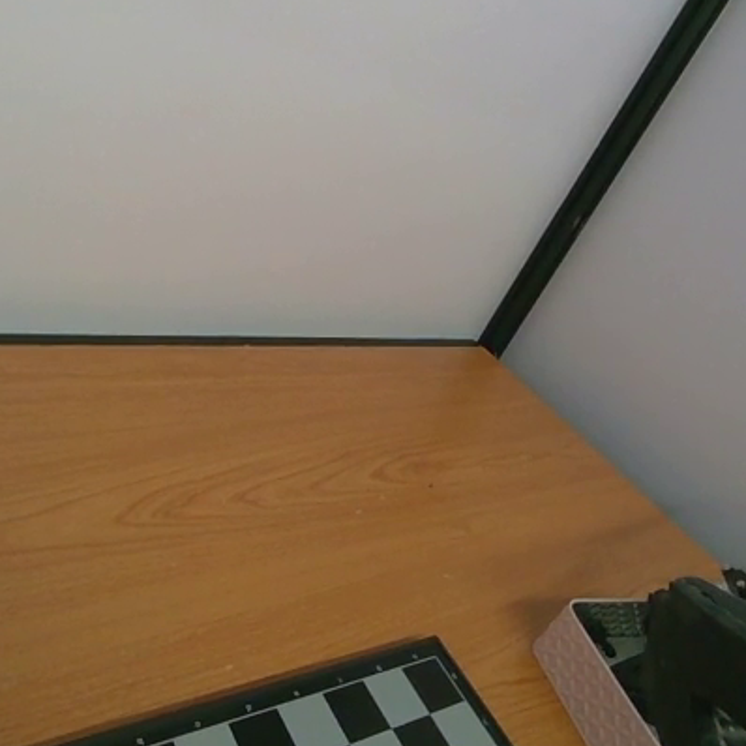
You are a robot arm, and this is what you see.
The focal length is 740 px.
1. Along the approach vector, what's the offset from the TCP to the chessboard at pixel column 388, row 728?
8.7 inches.
2. Should the gripper go up or down in the onboard camera view so it's aimed squarely at the chessboard?
Down.
3. How much left-right adjustment before the fingers are lined up with the chessboard?
2.0 inches to the right.
